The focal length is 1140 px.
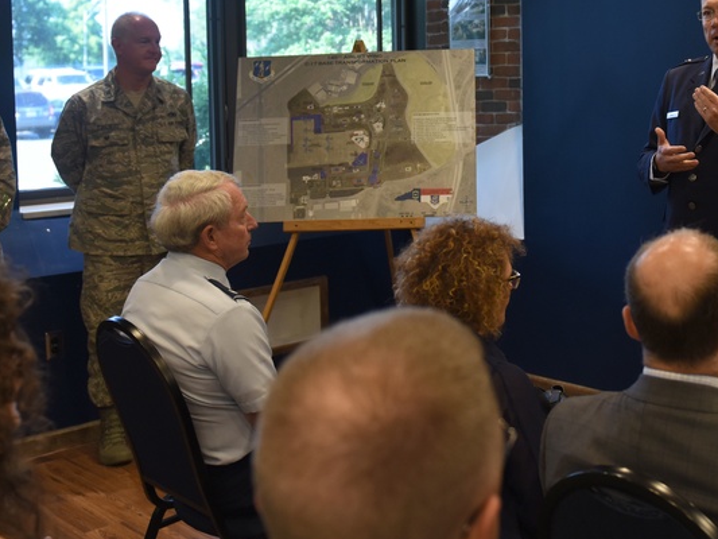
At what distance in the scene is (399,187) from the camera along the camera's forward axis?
4.79m

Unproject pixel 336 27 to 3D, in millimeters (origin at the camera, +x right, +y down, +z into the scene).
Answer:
(-116, -1253, 5922)

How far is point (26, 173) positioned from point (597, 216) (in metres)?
2.47

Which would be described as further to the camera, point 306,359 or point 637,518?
point 637,518

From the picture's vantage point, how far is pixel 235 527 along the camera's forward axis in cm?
263

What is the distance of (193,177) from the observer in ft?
9.26

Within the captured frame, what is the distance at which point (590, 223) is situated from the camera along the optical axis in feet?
16.3

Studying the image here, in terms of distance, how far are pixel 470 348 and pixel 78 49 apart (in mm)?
4546

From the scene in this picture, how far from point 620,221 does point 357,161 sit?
1.16 metres

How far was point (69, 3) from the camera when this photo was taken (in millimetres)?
5071

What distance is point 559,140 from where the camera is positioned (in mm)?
5067

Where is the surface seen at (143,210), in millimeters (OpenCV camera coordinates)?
(-844, -232, 4598)

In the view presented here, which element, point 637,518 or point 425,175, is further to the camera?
point 425,175

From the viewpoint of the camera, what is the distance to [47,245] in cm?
489

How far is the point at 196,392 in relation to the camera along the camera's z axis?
2.60 metres

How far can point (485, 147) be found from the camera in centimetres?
564

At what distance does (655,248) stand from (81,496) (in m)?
3.00

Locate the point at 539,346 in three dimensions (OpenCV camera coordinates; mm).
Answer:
(851, 366, 5321)

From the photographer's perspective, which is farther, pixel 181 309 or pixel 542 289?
pixel 542 289

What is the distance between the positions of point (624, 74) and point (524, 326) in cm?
131

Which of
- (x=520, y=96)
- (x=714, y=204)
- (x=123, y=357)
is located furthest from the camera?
(x=520, y=96)

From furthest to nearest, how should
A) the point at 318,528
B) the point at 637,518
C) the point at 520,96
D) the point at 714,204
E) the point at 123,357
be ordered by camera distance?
the point at 520,96
the point at 714,204
the point at 123,357
the point at 637,518
the point at 318,528

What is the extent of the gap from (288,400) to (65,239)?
14.1 feet
